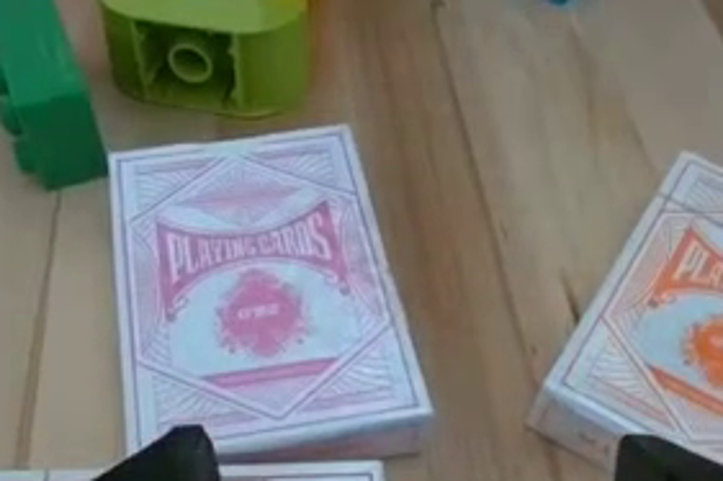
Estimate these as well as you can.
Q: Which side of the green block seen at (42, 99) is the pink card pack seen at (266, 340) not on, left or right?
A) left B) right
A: A
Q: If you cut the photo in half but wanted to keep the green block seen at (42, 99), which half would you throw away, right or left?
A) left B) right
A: B
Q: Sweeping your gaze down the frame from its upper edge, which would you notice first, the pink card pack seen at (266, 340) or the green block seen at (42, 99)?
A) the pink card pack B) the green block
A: B
